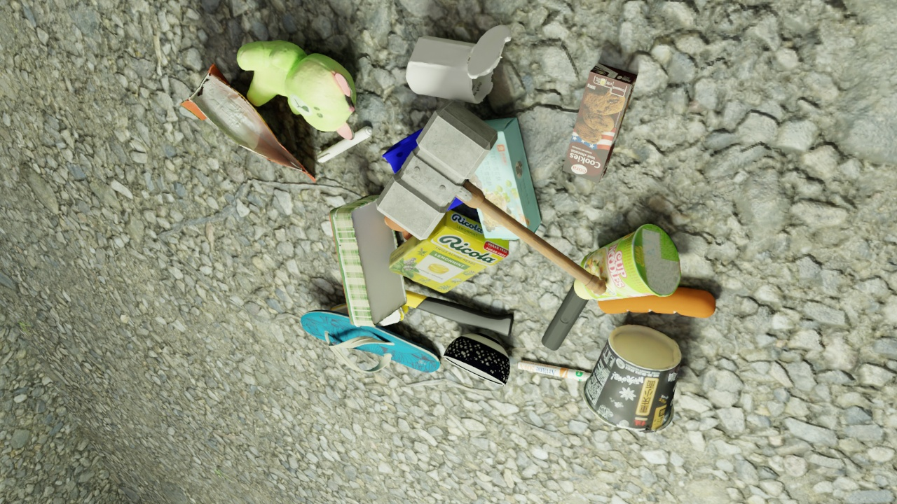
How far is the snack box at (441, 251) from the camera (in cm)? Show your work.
Opposite edges: (389, 268), (508, 244)
Actual size parallel to the image plane: about 19.4 cm
Size in the image = sqrt((508 - 389)^2 + (268 - 244)^2) = 121 px
Focal length: about 640 px
Depth = focal length * actual size / size in the image = 640 * 19.4 / 121 = 102.6 cm
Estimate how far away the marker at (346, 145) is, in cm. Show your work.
Opposite edges: (316, 161), (372, 129)
Actual size parallel to the image plane: about 10.5 cm
Size in the image = sqrt((372 - 316)^2 + (161 - 129)^2) = 64 px
Depth = focal length * actual size / size in the image = 640 * 10.5 / 64 = 105.0 cm
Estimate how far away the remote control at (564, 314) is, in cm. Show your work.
Opposite edges: (578, 296), (547, 348)
Actual size parallel to the image plane: about 9.7 cm
Size in the image = sqrt((578 - 547)^2 + (348 - 296)^2) = 61 px
Depth = focal length * actual size / size in the image = 640 * 9.7 / 61 = 101.8 cm
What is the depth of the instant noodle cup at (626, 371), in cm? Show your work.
Opposite edges: (632, 324), (633, 429)
Actual size parallel to the image plane: about 15.6 cm
Size in the image = sqrt((633 - 632)^2 + (429 - 324)^2) = 105 px
Depth = focal length * actual size / size in the image = 640 * 15.6 / 105 = 95.1 cm
